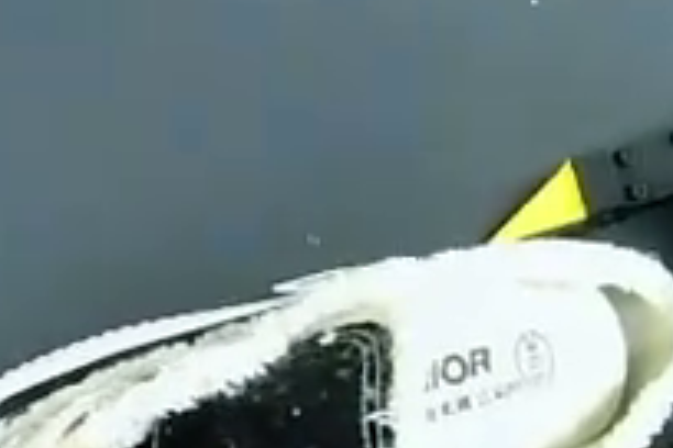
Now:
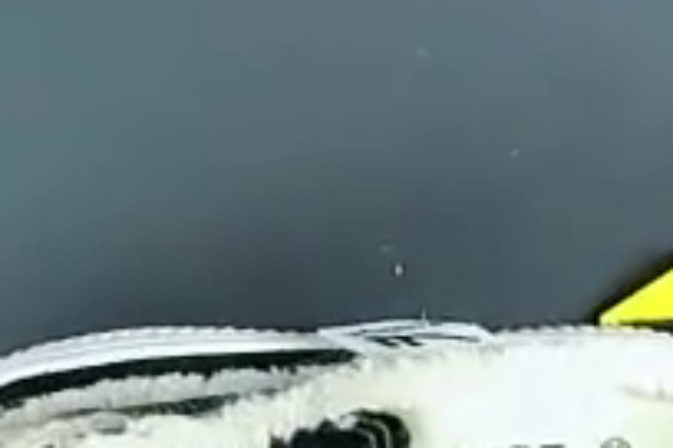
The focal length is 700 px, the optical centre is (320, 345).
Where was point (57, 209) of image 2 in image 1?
[0, 247]
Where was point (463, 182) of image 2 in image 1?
[352, 152]
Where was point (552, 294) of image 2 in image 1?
[451, 228]
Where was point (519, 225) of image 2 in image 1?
[405, 177]
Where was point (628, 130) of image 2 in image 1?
[478, 82]
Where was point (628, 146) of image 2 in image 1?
[481, 96]
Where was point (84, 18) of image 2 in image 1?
out of view
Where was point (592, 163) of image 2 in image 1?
[454, 115]
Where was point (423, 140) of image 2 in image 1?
[311, 123]
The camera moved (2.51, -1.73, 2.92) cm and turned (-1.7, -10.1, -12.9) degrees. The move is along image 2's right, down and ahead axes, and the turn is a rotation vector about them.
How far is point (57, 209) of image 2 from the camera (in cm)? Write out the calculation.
Match in image 1: (0, 247)
Lens distortion: too large to triangulate
Estimated depth: about 21.7 cm
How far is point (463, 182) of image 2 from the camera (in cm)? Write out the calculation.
Match in image 1: (352, 152)
Lens distortion: small
With the camera's turn undone = (352, 152) rotated by (1.7, 10.1, 12.9) degrees = (525, 150)
Shift in x = 525 - 463 = 62 px
Pixels from centre = 525 - 320 = 205 px
Depth = (focal length * move right - pixels from centre * move ahead) / shift = (700 * 2.51 - 205 * 2.92) / 62 = (1757 - 598.6) / 62 = 1158.4 / 62 = 18.7 cm
